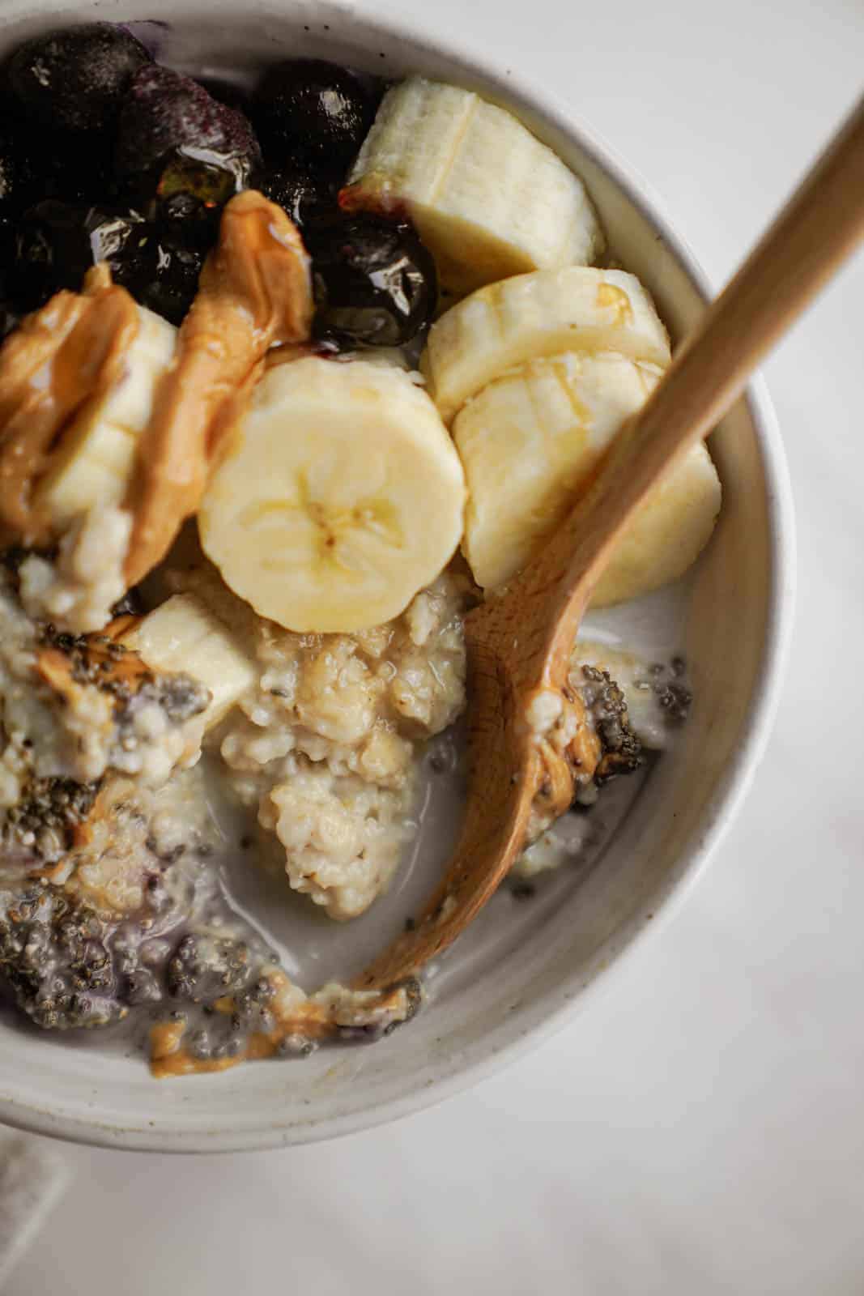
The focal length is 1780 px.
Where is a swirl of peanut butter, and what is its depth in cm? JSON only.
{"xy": [215, 368], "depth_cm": 19.8}
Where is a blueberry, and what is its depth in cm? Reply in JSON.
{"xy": [183, 144], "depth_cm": 20.5}
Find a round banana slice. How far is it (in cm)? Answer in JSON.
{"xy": [333, 496], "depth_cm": 20.5}
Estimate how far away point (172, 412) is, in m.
0.195
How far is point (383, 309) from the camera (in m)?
0.204
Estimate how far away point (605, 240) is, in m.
0.222
